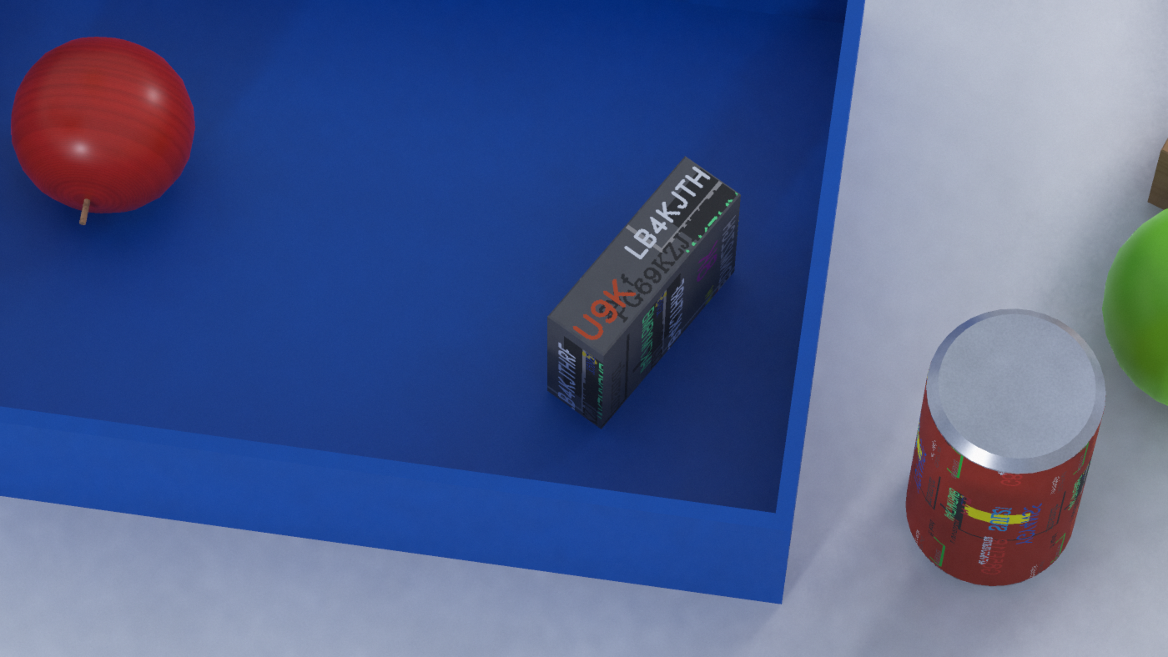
the point at (31,391) camera depth: 1.95 m
the point at (269,279) camera depth: 1.97 m
true distance the can at (1004,446) to the box at (642,292): 0.16 m
direct distance the point at (269,279)–the point at (31,391): 0.10 m
the point at (114,273) distance from the point at (516,338): 0.16 m
